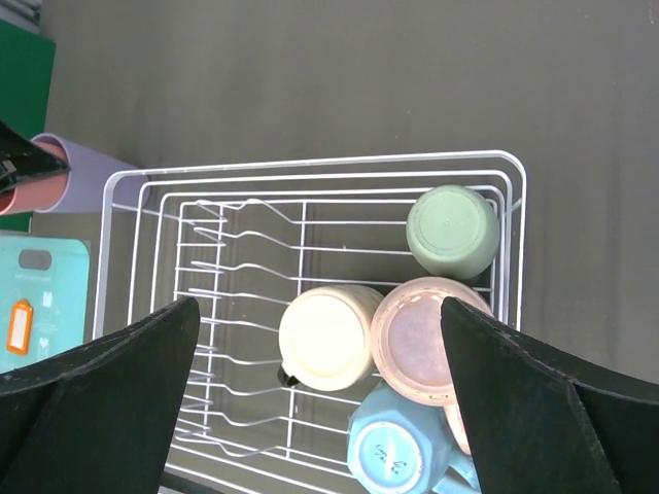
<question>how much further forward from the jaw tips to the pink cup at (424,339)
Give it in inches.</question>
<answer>It's 1.8 in.</answer>
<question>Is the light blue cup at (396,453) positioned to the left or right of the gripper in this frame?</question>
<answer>The light blue cup at (396,453)? right.</answer>
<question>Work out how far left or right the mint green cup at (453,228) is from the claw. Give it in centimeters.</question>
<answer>Estimate: 8.8 cm to the right.</answer>
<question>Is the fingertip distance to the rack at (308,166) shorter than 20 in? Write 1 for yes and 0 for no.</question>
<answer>1</answer>
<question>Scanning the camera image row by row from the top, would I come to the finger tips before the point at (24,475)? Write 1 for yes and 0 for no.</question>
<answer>1.</answer>
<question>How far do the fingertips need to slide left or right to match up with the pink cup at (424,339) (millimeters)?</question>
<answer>Approximately 66 mm to the right.</answer>
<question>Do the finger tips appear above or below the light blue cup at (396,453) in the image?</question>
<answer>The finger tips appear above the light blue cup at (396,453) in the image.</answer>
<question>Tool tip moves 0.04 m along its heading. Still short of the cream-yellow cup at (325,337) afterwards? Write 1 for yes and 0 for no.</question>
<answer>1</answer>
